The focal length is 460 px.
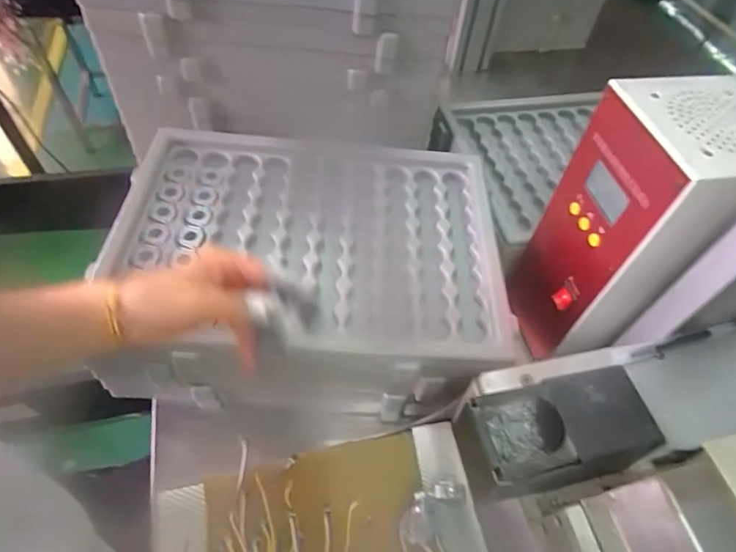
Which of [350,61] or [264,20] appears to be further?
[350,61]

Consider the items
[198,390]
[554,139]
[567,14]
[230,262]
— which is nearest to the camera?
[230,262]

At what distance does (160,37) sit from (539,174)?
1.731ft

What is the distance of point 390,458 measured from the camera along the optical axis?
0.424 meters

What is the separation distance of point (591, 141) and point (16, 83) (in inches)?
76.40

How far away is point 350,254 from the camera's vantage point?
1.614ft

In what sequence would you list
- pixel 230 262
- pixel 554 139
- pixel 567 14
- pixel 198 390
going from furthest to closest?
pixel 567 14
pixel 554 139
pixel 198 390
pixel 230 262

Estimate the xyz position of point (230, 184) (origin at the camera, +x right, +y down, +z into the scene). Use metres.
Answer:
(-0.159, -0.106, 0.544)

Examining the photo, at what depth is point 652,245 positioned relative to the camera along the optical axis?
35.6 centimetres

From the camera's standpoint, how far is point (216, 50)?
0.535 m

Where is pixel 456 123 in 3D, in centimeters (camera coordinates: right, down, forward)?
(14.3, -24.5, 74.2)

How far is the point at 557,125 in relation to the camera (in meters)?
0.769

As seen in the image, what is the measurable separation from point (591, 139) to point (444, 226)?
0.179 meters

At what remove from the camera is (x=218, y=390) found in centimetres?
47.8

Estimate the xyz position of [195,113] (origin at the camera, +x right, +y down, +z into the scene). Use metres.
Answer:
(-0.219, -0.205, 0.598)

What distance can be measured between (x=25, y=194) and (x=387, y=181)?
718mm

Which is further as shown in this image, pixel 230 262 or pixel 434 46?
pixel 434 46

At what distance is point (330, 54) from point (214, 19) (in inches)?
5.09

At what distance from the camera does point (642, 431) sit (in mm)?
280

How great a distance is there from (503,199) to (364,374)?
1.172 ft

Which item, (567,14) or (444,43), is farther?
(567,14)

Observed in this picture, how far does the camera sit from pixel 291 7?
0.499 meters

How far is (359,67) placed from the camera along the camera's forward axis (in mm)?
565
